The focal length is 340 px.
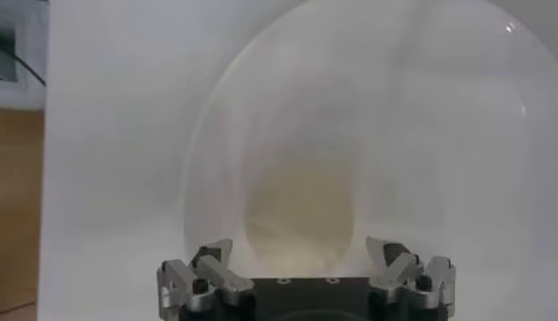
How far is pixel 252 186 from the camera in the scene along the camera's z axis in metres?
0.249

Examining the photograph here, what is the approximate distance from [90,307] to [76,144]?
11.8 cm

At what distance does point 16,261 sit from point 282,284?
1.094 meters

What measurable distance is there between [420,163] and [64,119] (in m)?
0.261

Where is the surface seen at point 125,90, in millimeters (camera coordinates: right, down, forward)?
(-108, -50, 242)

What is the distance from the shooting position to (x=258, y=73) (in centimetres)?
23.5

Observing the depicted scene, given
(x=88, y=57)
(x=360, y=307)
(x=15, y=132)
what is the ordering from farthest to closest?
(x=15, y=132) > (x=88, y=57) > (x=360, y=307)

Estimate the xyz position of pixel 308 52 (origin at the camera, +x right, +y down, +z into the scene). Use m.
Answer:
(0.020, -0.074, 0.237)

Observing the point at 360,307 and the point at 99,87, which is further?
the point at 99,87

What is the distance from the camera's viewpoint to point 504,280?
272mm

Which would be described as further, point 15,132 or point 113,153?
point 15,132

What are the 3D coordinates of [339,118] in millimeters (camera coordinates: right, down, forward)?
(45, -31, 252)

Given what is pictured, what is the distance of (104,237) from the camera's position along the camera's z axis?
0.246m

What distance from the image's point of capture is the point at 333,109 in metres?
0.251

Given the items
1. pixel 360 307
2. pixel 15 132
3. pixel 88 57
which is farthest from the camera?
pixel 15 132

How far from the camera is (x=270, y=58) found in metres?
0.232

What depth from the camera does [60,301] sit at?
24.7 centimetres

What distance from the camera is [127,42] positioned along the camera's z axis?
0.241 meters

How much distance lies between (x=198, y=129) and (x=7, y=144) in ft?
3.177

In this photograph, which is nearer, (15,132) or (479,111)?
(479,111)

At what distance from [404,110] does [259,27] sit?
123mm

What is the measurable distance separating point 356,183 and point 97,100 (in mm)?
196

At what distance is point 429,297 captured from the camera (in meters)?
0.137
